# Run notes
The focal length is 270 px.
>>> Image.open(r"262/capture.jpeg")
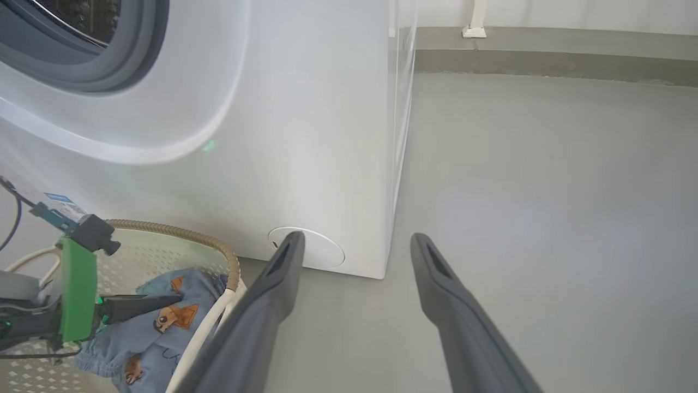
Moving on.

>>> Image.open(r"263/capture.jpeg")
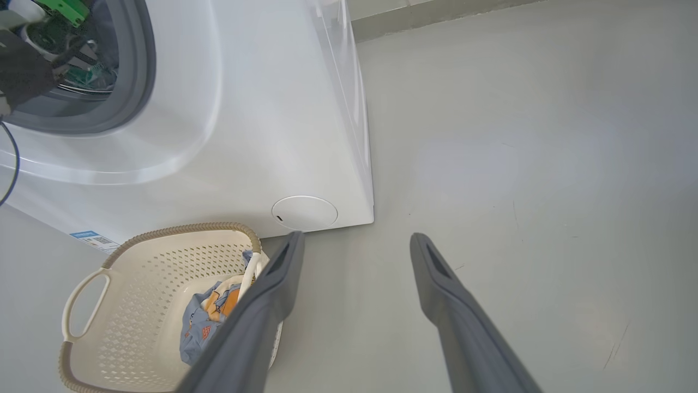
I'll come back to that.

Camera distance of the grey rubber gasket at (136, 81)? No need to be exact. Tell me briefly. 261 mm from the camera.
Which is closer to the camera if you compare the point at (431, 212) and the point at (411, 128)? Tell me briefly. That's the point at (431, 212).
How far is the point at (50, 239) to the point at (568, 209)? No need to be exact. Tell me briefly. 1185 mm
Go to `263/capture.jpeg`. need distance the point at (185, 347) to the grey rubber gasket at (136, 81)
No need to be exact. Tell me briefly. Somewhere around 377 mm.
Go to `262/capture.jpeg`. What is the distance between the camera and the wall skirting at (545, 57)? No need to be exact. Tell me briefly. About 703 mm.
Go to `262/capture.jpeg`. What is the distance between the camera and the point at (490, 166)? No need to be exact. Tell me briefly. 532 mm or so.
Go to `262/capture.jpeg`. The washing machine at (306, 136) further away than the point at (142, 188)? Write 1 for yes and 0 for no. 0
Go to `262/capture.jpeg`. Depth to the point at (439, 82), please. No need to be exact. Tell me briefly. Estimated at 773 mm.
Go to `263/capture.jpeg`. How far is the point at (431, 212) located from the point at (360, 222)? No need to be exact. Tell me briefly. Around 124 mm.
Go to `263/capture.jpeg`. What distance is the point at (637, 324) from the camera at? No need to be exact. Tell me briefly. I'd say 304 mm.
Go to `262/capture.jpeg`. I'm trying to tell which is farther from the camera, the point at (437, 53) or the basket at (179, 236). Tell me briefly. The point at (437, 53) is deeper.
